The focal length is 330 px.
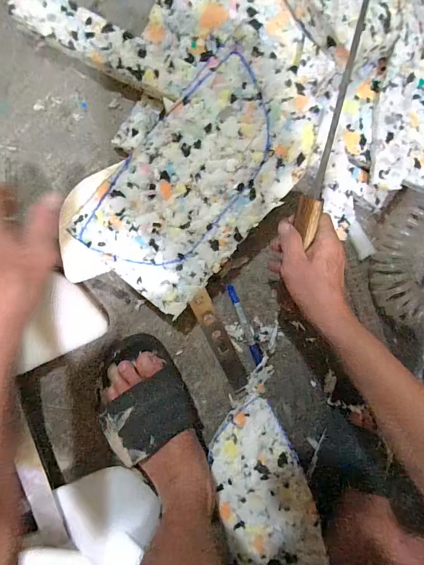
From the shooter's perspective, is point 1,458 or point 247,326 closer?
point 1,458

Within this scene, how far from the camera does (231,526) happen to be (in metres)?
0.434

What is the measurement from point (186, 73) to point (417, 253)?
16.60 inches

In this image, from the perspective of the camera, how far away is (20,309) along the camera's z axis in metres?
0.268

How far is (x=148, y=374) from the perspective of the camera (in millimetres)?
432

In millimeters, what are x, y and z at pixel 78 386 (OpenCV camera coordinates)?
(-184, 144, 462)

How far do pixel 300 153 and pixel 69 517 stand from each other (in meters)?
0.534

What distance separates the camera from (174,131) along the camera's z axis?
382mm

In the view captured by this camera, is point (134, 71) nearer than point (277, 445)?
Yes

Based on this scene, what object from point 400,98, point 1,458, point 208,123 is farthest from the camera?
point 400,98

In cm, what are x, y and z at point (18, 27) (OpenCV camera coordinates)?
(-23.4, -30.9, 40.3)

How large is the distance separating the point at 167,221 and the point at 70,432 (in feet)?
1.054

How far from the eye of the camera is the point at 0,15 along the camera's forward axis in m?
0.402

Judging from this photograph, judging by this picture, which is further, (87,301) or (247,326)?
(247,326)

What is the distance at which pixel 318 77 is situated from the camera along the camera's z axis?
0.399 meters

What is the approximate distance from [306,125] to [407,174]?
16.1cm

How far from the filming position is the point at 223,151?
39.3 cm

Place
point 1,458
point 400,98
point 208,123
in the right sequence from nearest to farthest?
1. point 1,458
2. point 208,123
3. point 400,98

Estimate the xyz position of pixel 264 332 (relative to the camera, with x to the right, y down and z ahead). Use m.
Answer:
(0.077, 0.073, 0.491)

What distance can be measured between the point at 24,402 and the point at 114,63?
16.89 inches

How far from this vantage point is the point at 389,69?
0.415 meters

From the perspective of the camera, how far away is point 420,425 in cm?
30.1

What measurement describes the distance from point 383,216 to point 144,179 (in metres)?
0.371
